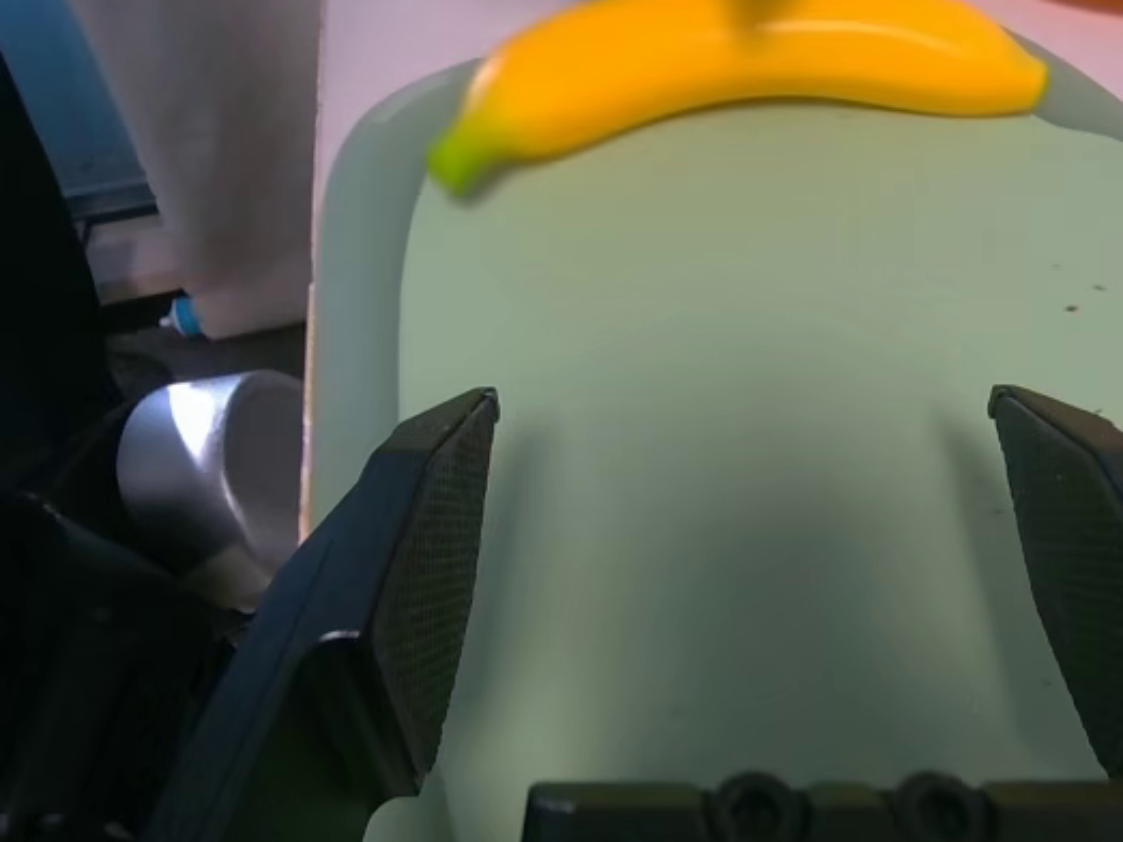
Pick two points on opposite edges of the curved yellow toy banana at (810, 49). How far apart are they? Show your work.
Physical span ≈ 14.2 cm
Edge pixels: (466, 98), (997, 23)
Apparent span = sqrt((997 - 466)^2 + (98 - 23)^2) = 536 px
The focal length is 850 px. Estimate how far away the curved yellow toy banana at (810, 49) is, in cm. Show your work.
Distance = focal length * physical span / apparent span = 850 * 14.2 / 536 = 22.5 cm
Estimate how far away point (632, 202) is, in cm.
21.0
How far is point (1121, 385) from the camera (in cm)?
16.4
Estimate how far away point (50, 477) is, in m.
0.265
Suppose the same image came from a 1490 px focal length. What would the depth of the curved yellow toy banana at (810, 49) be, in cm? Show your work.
Distance = focal length * physical span / apparent span = 1490 * 14.2 / 536 = 39.5 cm
